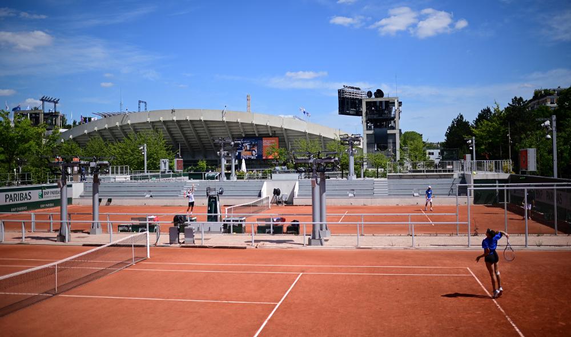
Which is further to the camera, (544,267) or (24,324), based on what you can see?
(544,267)

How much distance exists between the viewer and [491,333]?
31.6 feet

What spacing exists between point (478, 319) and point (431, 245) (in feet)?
31.8

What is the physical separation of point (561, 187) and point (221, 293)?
1496 centimetres

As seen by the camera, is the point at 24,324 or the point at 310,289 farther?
the point at 310,289

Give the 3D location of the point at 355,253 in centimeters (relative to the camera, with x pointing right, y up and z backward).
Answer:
(301, -364, -1919)

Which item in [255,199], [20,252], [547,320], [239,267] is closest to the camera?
[547,320]

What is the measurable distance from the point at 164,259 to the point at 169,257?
0.28 metres

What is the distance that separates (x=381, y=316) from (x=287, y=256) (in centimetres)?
828

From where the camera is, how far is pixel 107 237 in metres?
24.7

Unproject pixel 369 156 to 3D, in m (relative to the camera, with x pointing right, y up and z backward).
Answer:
(13.24, 1.93, -70.19)

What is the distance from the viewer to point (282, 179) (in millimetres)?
46406

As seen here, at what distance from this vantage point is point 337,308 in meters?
11.7

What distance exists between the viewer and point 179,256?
63.5 ft

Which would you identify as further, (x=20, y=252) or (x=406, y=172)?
(x=406, y=172)

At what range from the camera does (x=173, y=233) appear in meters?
21.9

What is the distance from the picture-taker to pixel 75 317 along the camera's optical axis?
11.5 m

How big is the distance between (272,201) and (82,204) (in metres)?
21.2

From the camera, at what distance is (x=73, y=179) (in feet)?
172

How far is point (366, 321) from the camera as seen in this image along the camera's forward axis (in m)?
10.6

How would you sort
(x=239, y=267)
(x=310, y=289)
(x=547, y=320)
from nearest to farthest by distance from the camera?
(x=547, y=320), (x=310, y=289), (x=239, y=267)

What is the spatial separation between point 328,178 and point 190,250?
104 feet

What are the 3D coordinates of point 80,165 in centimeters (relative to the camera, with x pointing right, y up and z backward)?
(-1144, 18, -2495)
